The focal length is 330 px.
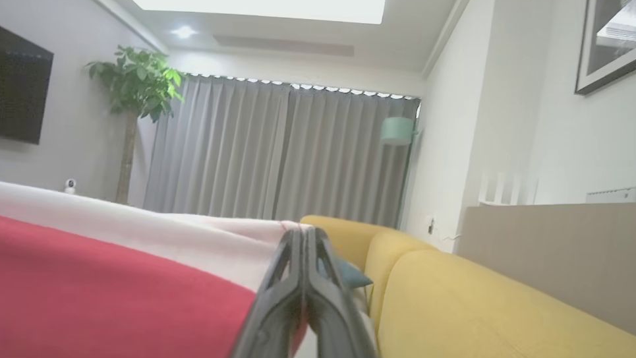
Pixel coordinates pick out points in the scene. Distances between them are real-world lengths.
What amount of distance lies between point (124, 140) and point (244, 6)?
1817 millimetres

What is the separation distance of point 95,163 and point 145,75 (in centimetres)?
96.5

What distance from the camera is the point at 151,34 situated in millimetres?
3667

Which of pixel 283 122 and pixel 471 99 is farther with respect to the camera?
pixel 283 122

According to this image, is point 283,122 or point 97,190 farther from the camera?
point 283,122

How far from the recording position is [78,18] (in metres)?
2.696

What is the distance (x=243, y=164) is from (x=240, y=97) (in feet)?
2.589

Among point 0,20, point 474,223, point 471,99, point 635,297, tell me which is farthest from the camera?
point 0,20

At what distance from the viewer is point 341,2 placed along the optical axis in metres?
2.664

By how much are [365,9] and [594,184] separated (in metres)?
2.148

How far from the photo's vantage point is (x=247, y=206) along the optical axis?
3.754 metres

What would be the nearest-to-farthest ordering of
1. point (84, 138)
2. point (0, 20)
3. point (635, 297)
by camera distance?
point (635, 297), point (0, 20), point (84, 138)

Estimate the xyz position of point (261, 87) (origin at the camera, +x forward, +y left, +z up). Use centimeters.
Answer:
(389.2, 66.5, 106.2)

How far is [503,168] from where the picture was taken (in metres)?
1.601

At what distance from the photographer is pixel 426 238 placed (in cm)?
217.1

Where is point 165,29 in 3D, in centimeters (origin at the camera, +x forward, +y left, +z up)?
(362.4, 166.7, 163.4)

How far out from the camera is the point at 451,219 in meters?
1.728

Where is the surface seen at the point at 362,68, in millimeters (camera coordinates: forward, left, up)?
(3772, -491, 1211)

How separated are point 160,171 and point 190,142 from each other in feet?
1.716

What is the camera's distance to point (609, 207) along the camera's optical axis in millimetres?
682

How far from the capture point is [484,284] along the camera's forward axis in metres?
0.684

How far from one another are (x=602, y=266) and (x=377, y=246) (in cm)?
140.1

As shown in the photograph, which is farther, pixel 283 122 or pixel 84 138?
pixel 283 122
